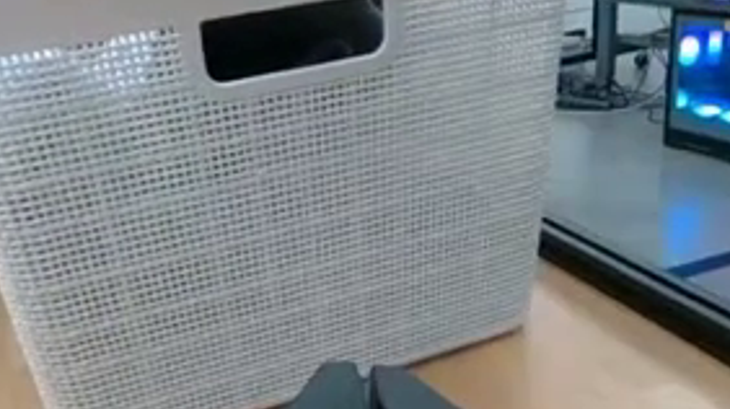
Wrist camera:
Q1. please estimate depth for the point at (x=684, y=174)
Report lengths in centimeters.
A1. 324.0 centimeters.

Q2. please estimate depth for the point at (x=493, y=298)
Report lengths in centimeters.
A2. 45.6 centimeters.

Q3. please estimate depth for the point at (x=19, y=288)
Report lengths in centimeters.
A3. 34.2 centimeters.

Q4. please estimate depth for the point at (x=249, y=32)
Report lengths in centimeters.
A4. 36.3 centimeters.

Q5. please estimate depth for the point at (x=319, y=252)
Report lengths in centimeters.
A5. 39.9 centimeters.

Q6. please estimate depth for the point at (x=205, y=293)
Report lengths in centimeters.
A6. 38.0 centimeters.

